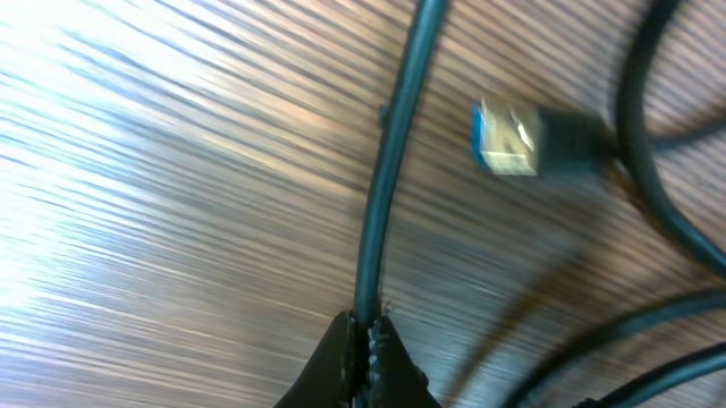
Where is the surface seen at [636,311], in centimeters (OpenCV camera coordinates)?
(8.4, 3.3, 11.2)

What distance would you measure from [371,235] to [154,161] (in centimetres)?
4.8

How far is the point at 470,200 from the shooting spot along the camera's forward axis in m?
0.089

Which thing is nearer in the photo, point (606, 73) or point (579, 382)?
point (606, 73)

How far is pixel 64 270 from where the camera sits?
7.9 cm

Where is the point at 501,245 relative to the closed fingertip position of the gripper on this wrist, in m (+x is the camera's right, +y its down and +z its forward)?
(0.037, -0.023, 0.000)

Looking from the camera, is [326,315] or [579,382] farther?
[579,382]

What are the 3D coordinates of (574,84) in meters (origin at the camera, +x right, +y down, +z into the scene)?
(0.048, -0.028, 0.084)

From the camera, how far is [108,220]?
77 millimetres

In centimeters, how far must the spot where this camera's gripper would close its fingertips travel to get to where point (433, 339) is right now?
2.2

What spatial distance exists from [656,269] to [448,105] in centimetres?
8.3

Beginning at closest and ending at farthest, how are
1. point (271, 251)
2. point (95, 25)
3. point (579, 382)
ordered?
point (95, 25) < point (271, 251) < point (579, 382)

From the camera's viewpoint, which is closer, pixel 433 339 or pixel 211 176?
pixel 211 176

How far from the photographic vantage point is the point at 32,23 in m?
0.064

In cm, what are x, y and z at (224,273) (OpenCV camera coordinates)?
(-3.2, 1.6, 8.5)

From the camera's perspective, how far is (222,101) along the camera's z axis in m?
0.073

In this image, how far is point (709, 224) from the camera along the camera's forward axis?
0.105 metres

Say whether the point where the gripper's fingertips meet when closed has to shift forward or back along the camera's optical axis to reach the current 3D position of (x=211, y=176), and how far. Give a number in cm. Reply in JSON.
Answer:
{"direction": "back", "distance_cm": 1.8}

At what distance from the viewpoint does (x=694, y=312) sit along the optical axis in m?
0.115

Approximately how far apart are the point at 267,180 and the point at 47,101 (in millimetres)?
42

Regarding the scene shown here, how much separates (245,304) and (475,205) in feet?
0.200

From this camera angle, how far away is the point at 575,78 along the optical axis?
3.28 inches

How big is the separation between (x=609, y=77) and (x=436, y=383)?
93mm

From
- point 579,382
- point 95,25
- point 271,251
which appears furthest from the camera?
point 579,382

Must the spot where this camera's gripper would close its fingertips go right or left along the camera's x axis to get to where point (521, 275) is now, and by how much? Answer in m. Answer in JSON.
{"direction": "right", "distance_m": 0.044}

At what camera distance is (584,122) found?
8.7 centimetres

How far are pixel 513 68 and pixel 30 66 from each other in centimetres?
9.4
